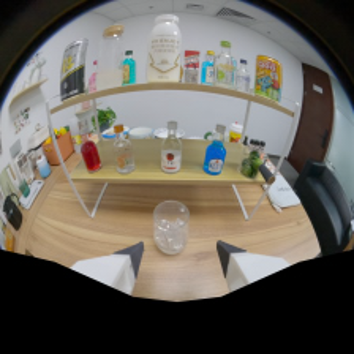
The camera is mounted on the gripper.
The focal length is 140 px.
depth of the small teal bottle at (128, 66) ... 21.5 cm
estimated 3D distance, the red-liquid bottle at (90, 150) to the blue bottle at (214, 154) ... 24.5 cm
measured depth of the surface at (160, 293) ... 21.2 cm
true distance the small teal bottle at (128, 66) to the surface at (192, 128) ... 189.4 cm
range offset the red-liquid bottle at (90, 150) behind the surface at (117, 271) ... 17.3 cm
